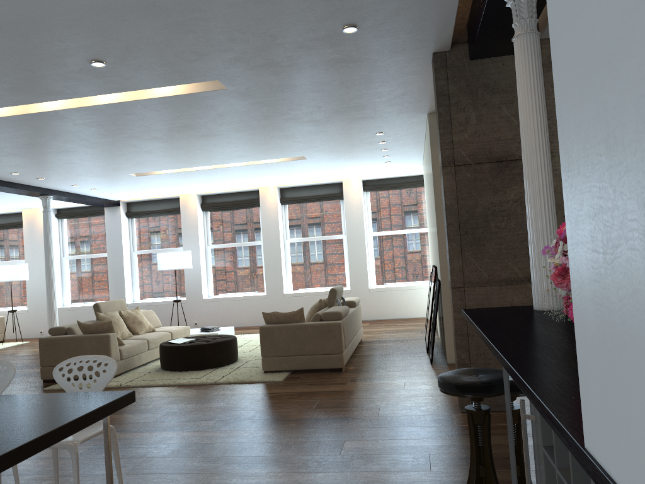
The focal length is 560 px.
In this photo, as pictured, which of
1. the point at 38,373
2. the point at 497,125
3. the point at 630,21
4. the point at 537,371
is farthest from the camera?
the point at 38,373

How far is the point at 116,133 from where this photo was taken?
659 cm

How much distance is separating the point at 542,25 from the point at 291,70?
208 cm

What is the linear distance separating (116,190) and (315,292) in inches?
178

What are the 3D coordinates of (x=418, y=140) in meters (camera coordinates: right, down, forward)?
(1.42, -1.50, 8.24)

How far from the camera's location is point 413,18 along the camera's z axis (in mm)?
3977

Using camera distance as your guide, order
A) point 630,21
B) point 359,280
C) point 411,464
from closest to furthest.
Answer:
1. point 630,21
2. point 411,464
3. point 359,280

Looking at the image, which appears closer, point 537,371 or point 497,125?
point 537,371

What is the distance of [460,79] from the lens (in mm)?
4641

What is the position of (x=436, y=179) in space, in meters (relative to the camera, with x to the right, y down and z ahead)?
(1.36, -0.74, 6.67)

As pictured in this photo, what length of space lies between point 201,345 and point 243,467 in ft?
12.2

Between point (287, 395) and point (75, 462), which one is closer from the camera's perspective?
point (75, 462)

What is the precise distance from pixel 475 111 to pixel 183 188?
7.96 meters

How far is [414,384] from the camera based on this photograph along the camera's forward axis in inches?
225

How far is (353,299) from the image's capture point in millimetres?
8567

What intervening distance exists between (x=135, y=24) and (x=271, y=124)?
3.01 metres

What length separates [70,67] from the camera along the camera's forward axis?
14.6 ft

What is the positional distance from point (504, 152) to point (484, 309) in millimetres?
1561

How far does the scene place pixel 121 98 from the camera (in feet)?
17.8

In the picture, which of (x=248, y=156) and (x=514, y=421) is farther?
(x=248, y=156)

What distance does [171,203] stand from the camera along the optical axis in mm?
12823

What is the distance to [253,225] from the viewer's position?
12587 mm

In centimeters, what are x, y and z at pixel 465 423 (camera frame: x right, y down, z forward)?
(110, 139, 430)
